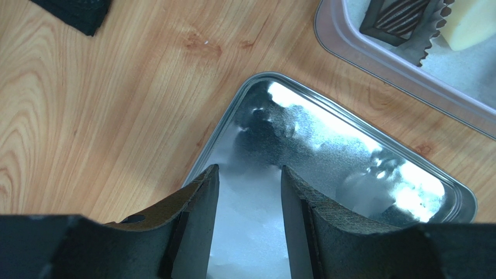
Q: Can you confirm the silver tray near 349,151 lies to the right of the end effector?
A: yes
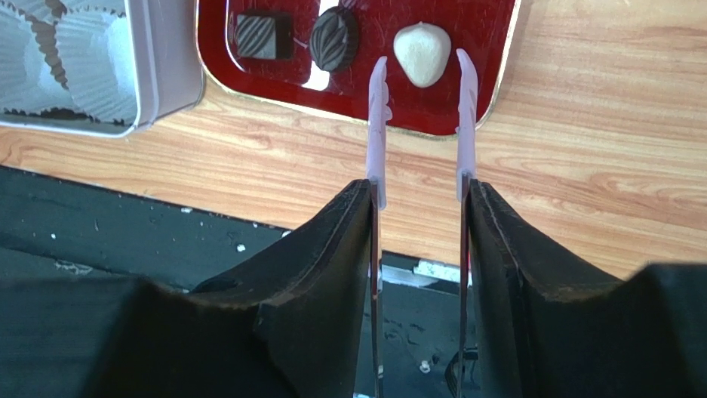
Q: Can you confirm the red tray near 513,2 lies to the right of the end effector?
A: yes
